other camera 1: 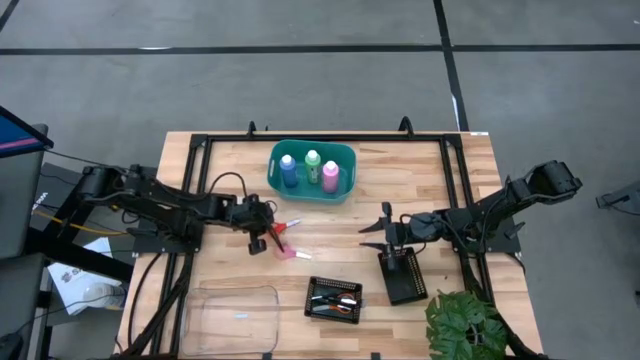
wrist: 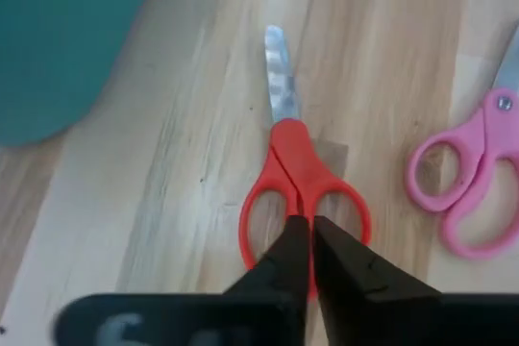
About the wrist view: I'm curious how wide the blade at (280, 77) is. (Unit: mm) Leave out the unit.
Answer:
11
